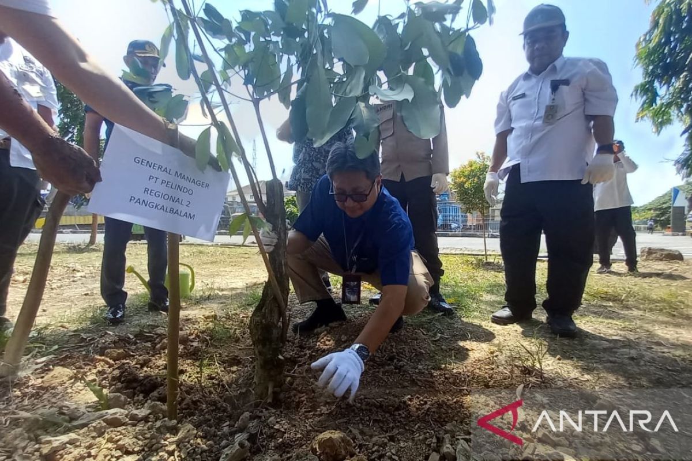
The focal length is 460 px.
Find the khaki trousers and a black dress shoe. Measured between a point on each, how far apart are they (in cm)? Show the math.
Khaki trousers: at (327, 263), depth ≈ 198.1 cm
Black dress shoe: at (319, 318), depth ≈ 192.4 cm
Gap in the image plane ≈ 22.9 cm
Depth gap = 198.1 − 192.4 = 5.7 cm
Distance = √(gap in the image plane² + depth gap²) = √(22.9² + 5.7²) = 23.6 cm
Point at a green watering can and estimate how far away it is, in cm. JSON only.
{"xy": [182, 274], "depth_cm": 234.5}
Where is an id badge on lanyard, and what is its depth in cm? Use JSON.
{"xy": [352, 276], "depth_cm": 181.6}
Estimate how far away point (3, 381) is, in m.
1.37
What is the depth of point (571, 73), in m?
1.93
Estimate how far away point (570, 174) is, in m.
1.92
